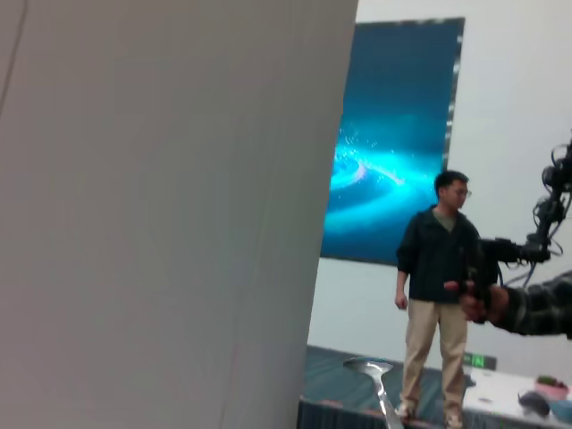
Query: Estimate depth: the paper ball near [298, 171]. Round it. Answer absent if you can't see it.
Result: absent
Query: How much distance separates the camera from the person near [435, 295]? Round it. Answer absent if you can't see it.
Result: 2.5 m
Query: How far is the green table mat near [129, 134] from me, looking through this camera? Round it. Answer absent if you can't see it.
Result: absent
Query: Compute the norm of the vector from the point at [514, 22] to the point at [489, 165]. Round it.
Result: 1.0 m
